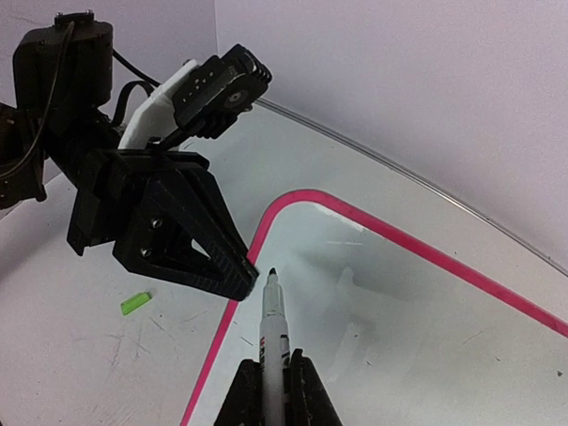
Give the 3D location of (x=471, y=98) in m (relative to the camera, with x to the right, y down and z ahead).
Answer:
(0.300, -0.180, 0.433)

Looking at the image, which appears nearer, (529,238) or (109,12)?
(109,12)

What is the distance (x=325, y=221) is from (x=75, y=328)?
0.363 meters

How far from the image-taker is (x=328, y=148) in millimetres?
581

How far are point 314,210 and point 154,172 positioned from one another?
0.286 ft

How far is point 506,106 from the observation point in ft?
1.308

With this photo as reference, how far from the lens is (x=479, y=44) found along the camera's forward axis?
1.212 ft

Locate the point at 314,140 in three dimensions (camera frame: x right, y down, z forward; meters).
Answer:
(0.057, -0.136, 0.594)

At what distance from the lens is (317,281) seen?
162 millimetres

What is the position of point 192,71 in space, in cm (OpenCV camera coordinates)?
(-4.8, -7.5, 15.6)

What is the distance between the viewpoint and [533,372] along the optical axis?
124 mm

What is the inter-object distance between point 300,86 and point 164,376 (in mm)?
588

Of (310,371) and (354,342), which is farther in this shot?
(354,342)

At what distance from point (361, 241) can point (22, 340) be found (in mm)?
445

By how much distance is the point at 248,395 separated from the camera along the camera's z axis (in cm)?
7.3

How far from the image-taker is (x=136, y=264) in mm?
175

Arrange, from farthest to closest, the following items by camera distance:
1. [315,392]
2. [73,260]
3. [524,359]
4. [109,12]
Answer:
1. [109,12]
2. [73,260]
3. [524,359]
4. [315,392]

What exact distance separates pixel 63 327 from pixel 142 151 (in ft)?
1.030

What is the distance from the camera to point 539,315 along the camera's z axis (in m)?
0.119

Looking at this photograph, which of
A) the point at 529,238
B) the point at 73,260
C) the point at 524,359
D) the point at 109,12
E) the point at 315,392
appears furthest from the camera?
the point at 529,238

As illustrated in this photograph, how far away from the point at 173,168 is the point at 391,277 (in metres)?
0.133

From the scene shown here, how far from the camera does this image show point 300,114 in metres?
0.699

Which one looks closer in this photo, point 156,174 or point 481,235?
point 156,174
